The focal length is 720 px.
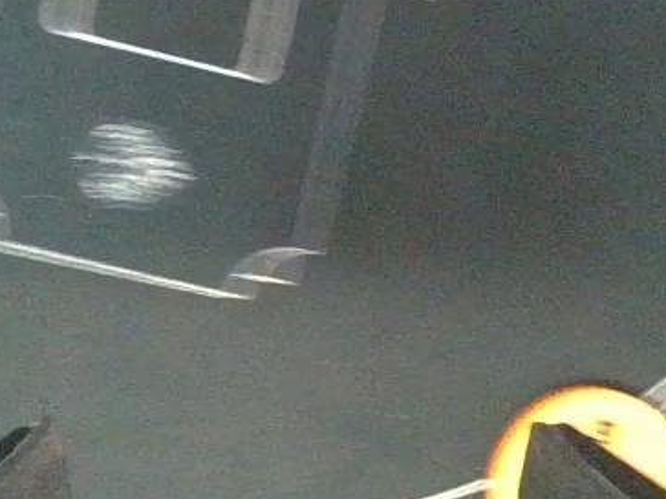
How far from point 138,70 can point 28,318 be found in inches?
2.43

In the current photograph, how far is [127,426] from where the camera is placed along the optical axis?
0.164 meters

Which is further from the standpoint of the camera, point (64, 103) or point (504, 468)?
point (504, 468)

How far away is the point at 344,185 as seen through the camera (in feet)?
0.551

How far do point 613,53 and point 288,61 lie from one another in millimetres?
80

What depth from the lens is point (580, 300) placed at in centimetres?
18.0

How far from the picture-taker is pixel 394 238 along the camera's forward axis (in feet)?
0.561

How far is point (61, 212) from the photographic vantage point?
157 mm

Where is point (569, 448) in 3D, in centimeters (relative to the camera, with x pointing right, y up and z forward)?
(2.7, -2.2, 8.4)

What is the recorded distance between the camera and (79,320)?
16.0cm

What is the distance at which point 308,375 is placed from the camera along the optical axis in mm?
170

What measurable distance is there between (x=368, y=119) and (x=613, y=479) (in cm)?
10.8

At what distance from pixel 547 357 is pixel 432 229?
0.043 meters

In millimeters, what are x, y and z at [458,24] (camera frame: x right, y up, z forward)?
(30, 53, 170)

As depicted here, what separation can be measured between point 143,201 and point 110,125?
0.019 m

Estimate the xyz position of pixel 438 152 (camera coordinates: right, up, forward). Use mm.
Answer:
(25, 23, 171)

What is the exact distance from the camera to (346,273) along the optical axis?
6.68 inches

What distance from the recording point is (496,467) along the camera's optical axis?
17.9cm

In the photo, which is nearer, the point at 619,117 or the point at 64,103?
the point at 64,103

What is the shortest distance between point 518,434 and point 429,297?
1.60 inches
